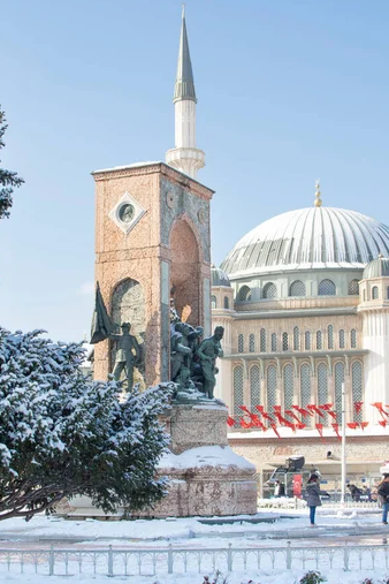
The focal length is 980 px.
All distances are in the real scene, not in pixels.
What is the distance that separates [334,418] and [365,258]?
13.2 metres

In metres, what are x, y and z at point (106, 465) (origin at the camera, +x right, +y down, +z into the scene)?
(-0.77, 1.51, 8.48)

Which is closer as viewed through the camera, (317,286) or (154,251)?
(154,251)

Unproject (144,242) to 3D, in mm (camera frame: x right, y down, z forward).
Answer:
(-1056, -1043, 20582)

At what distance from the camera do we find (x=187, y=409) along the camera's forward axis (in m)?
19.8

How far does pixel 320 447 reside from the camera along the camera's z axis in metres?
59.0

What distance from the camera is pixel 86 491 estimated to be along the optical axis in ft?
29.7

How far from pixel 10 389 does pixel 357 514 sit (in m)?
20.2

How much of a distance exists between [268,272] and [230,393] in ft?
32.1

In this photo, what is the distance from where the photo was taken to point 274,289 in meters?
70.4

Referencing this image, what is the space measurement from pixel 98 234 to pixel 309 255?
167 feet

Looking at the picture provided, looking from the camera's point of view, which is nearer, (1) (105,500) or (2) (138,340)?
(1) (105,500)

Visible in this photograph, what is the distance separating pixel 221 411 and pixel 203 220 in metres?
4.71

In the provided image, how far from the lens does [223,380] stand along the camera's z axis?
66586 mm

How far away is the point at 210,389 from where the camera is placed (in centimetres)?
2072

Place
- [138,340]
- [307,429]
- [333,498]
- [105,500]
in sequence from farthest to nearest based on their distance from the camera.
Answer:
1. [307,429]
2. [333,498]
3. [138,340]
4. [105,500]

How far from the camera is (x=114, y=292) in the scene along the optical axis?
2078 centimetres

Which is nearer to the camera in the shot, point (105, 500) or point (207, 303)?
point (105, 500)

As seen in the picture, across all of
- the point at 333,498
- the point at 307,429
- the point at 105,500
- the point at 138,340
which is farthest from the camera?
the point at 307,429

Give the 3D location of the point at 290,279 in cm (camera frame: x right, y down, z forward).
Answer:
(685, -90, 6963)

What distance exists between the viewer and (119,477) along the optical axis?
28.8ft

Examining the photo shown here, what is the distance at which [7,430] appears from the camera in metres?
7.78

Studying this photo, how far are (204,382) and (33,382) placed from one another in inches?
512
